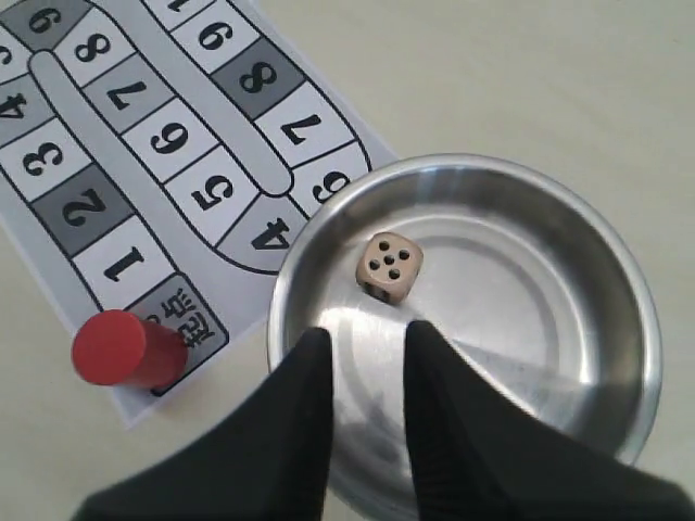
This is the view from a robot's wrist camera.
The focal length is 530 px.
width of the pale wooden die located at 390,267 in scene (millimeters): 29
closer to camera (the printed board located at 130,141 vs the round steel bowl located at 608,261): round steel bowl
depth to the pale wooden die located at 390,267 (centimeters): 27.2
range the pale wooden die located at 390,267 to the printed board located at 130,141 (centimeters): 19.0
